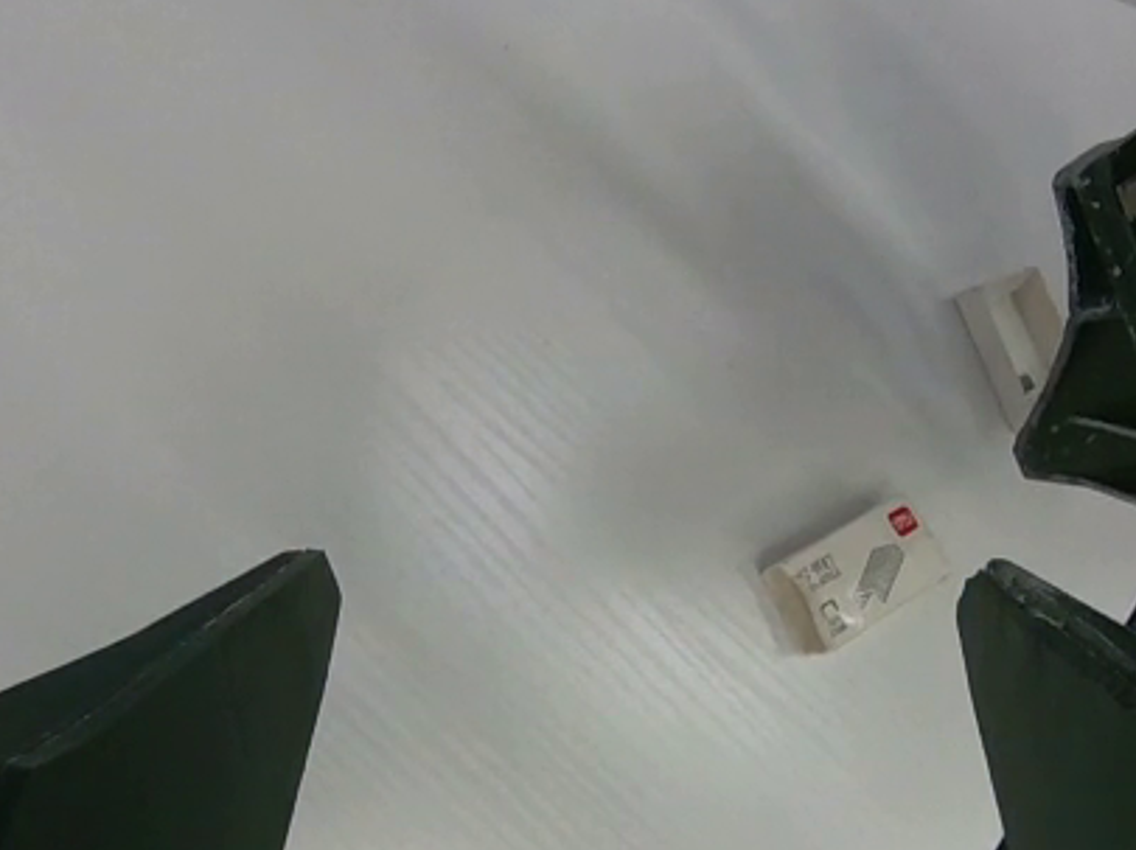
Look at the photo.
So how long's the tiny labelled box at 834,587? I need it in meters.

0.055

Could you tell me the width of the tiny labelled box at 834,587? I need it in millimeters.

29

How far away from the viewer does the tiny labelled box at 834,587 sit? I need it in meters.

0.331

